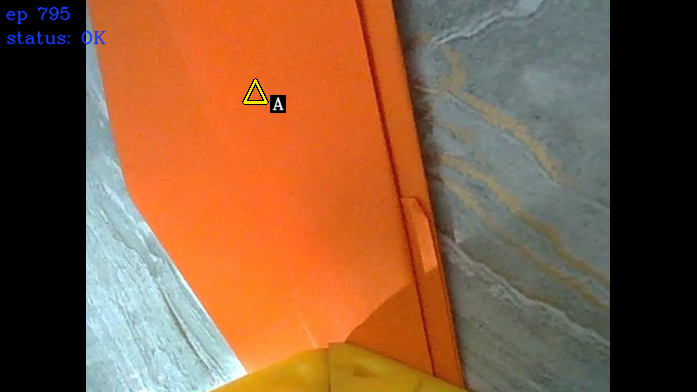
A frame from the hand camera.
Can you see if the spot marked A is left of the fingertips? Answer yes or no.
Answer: yes
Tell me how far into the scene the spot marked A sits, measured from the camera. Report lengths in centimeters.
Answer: 9
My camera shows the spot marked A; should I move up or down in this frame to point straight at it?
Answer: up
